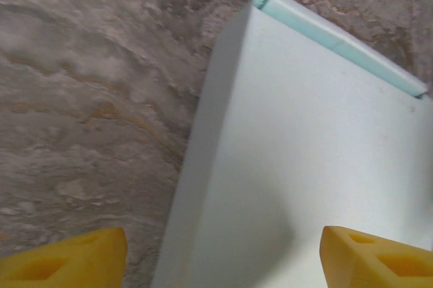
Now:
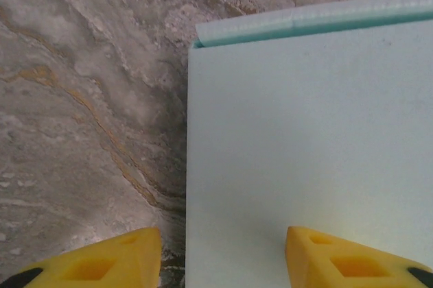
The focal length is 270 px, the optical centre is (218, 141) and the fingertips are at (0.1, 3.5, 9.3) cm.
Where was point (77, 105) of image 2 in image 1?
[138, 130]
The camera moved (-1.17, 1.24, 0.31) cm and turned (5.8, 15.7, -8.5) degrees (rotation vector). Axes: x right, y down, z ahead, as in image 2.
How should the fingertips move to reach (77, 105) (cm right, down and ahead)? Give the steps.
Same point in image 1: (138, 130)
Lens distortion: small
With the camera's turn undone = (138, 130) rotated by (-5.8, -15.7, 8.5) degrees = (49, 139)
Shift in y = 139 − 105 = 34 px
Pixels from centre = 139 − 141 = -2 px
Depth = (focal length × move down − pixels from centre × move ahead) ÷ shift = (270 × 1.24 − (-2) × 0.31) ÷ 34 = (334.8 − (-0.62)) ÷ 34 = 335.42 ÷ 34 = 9.9 cm
Right of the camera = (x − centre x) × depth ÷ focal length = (77 − 218) × 9.9 ÷ 270 = -5.2 cm
Down from the camera = (y − centre y) × depth ÷ focal length = (105 − 141) × 9.9 ÷ 270 = -1.3 cm
From the fingertips = (right, down, depth) − fingertips = (-5.2, -1.3, 9.9) − (0.1, 3.5, 9.3) = (-5.3, -4.8, 0.6) cm
If I closed now, would that point be between the fingertips? no
